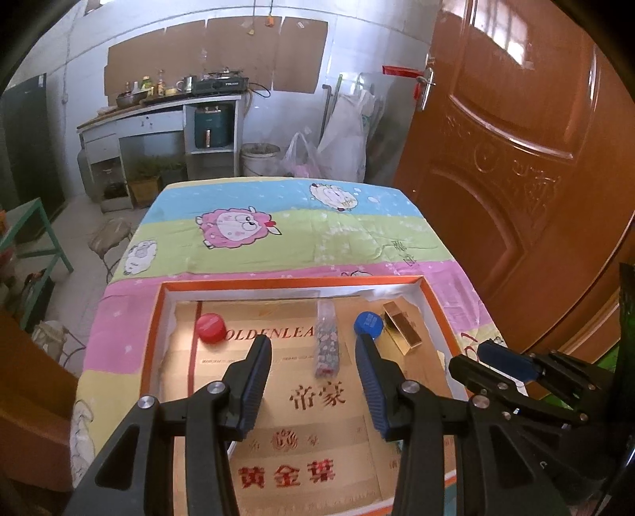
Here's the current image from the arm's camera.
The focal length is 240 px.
> I want the one farther from the camera, the red cap seen at 209,328 or the bucket seen at 260,159.
Comparing the red cap seen at 209,328 with the bucket seen at 260,159, the object at greater depth is the bucket.
> Compute the depth of the blue cap seen at 368,324 in camera coordinates. Give it in cm.
Relative to the camera, the blue cap seen at 368,324 sits at a depth of 23.8 centimeters.
> How far away from the viewer does point 249,115 sit? Give it in cm.
By my estimate, point 249,115 is 145.3 centimeters from the camera.
> How far away from the viewer does the stove seen at 220,85 sit? Give it in cm.
Looking through the camera, the stove seen at 220,85 is about 95.2 centimeters away.
> Quick one: depth of the patterned long box seen at 328,343? Give it in cm.
Looking through the camera, the patterned long box seen at 328,343 is about 21.0 centimeters away.
> Estimate the distance that separates the cartoon sheep cloth seen at 278,222 and the blue cap seen at 368,324. Give it in cm.
Straight-line distance, the cartoon sheep cloth seen at 278,222 to the blue cap seen at 368,324: 21.3 centimeters.
